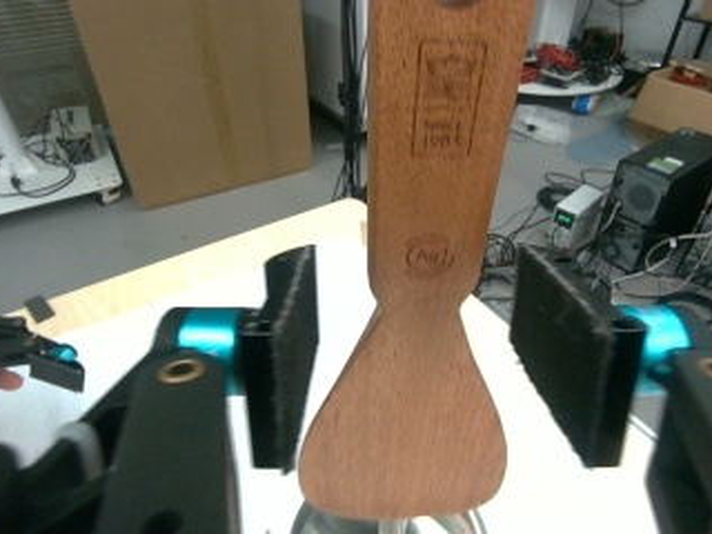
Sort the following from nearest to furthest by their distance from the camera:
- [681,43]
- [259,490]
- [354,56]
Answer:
[259,490], [354,56], [681,43]

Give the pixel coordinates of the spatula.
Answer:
(419, 368)

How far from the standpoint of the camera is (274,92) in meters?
1.918

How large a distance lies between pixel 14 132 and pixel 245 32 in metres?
1.006

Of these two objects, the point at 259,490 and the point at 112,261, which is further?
the point at 112,261

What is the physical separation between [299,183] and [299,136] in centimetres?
19.8

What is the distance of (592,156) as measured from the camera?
222.4 centimetres

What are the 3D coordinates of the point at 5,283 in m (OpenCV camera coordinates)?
(-1.163, 0.056, 1.615)

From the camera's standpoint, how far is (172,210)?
1.938 metres

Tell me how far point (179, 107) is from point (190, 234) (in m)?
0.472

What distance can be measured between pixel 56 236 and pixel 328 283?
1644mm

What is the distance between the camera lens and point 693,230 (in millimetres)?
1502

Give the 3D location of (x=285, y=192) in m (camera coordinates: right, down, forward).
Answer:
(-0.293, -0.313, 2.041)

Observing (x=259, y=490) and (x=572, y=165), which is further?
(x=572, y=165)

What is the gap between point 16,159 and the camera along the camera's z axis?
6.382 ft

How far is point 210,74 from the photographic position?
1777 mm

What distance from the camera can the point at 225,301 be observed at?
563 mm

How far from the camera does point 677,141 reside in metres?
1.513
